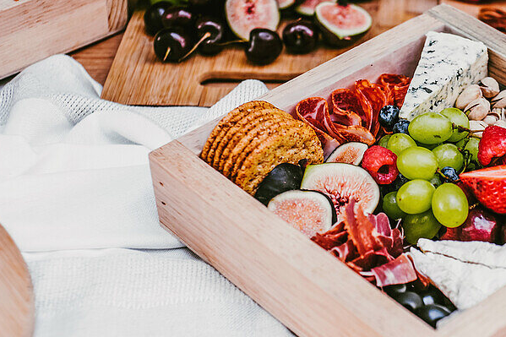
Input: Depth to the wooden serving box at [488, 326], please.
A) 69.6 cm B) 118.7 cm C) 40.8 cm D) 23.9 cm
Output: A)
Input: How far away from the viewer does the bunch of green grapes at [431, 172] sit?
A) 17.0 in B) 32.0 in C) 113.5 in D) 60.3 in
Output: B)
